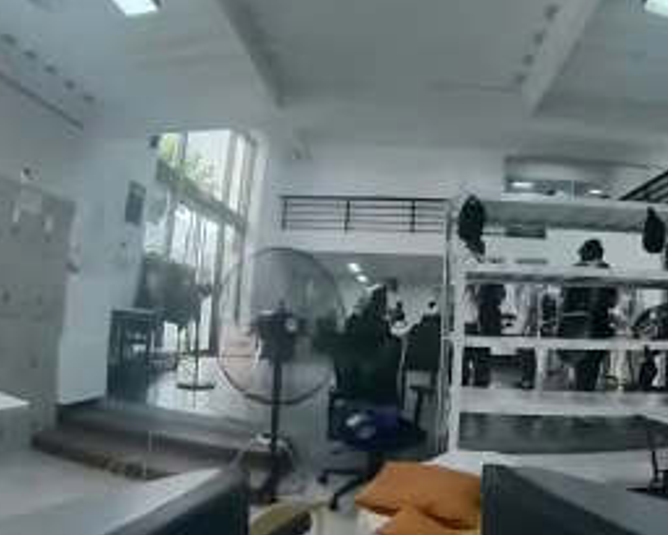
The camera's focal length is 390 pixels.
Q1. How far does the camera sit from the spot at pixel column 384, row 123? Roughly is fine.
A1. about 3.1 m

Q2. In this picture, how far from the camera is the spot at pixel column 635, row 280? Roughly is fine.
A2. about 2.2 m

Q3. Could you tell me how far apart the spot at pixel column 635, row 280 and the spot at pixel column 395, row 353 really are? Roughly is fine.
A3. about 1.8 m

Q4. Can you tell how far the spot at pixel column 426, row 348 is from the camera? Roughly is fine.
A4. about 3.7 m

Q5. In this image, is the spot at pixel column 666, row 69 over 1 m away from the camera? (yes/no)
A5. yes

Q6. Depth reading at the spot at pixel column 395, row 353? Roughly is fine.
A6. about 2.9 m

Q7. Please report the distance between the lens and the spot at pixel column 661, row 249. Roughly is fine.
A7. about 2.1 m

